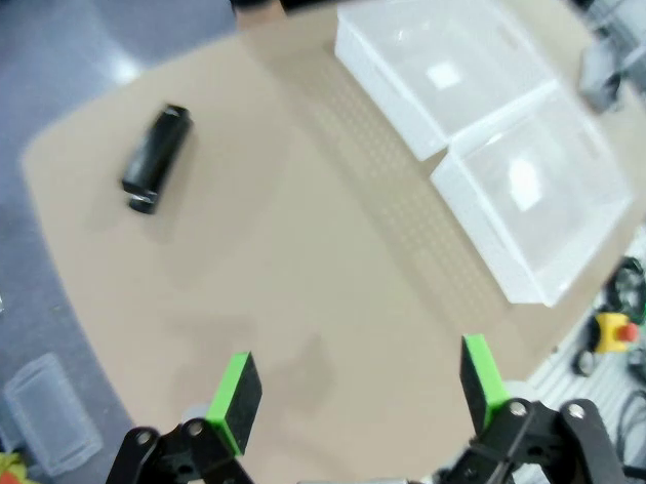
**Question:** Hey, which is nearer the camera, the spot at pixel (599, 378) or the spot at pixel (133, 312)? Reply in plain English.
**Answer:** Going with the spot at pixel (133, 312).

**Question:** What is the distance between the camera and the spot at pixel (514, 192) (mm)? Roughly is fine. Reply in plain English.
**Answer:** Somewhere near 472 mm.

**Question:** what is distance of the spot at pixel (147, 209) to the camera
Report lengths in mm. Roughly is fine. Reply in plain English.
**Answer:** It's 367 mm away.

**Question:** which is deeper the spot at pixel (564, 365) or the spot at pixel (319, 204)
Reply in plain English.
**Answer:** That's the spot at pixel (564, 365).

**Question:** What distance separates the spot at pixel (582, 55) from the camera (mm)? Roughly is fine. Reply in plain English.
**Answer:** Depth: 627 mm.

**Question:** Distance, the spot at pixel (564, 365) to the spot at pixel (133, 312) (mm)? Roughly is fine. Reply in plain English.
**Answer:** I'd say 718 mm.

